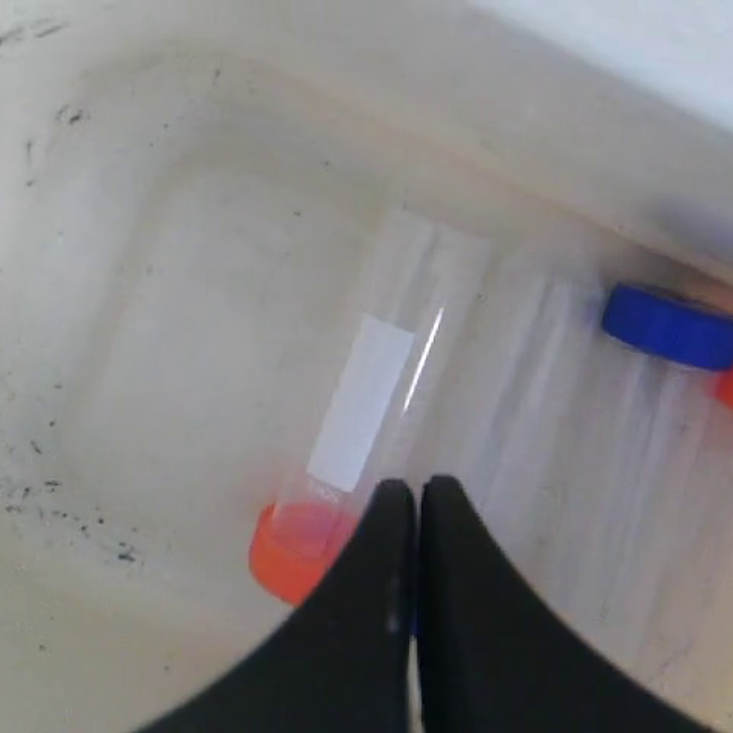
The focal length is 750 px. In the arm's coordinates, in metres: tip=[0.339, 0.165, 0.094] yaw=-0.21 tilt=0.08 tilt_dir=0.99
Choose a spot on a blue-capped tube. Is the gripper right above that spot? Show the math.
Blue-capped tube: at (674, 324)
Going straight down, the gripper lands at: (406, 356)
Gap right in the image ≈ 0.065 m
Gap up in the image ≈ 0.017 m
Image right, in the arm's axes = (cos(yaw), sin(yaw)) = (cos(-0.21), sin(-0.21)) = (0.978, -0.208)
Image up, in the arm's axes = (-sin(yaw), cos(yaw)) = (0.208, 0.978)
Move = gap right · image right + gap up · image up = 0.065 · (0.978, -0.208) + 0.017 · (0.208, 0.978) = (0.067, 0.003) m
New position = tip + move = (0.339, 0.165) + (0.067, 0.003) = (0.406, 0.168) m
Length of the move = √(0.067² + 0.003²) = 0.067 m
Lined up (within 0.02 m)? 0.067 ≥ 0.02, so no
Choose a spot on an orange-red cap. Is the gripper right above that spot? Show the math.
Orange-red cap: at (292, 555)
Going straight down, the gripper lands at: (406, 356)
Gap right in the image ≈ -0.028 m
Gap up in the image ≈ -0.044 m
Image right, in the arm's axes = (cos(yaw), sin(yaw)) = (cos(-0.21), sin(-0.21)) = (0.978, -0.208)
Image up, in the arm's axes = (-sin(yaw), cos(yaw)) = (0.208, 0.978)
Move = gap right · image right + gap up · image up = -0.028 · (0.978, -0.208) + (-0.044) · (0.208, 0.978) = (-0.037, -0.037) m
New position = tip + move = (0.339, 0.165) + (-0.037, -0.037) = (0.302, 0.128) m
Length of the move = √((-0.037)² + (-0.037)²) = 0.052 m
Lined up (within 0.02 m)? 0.052 ≥ 0.02, so no
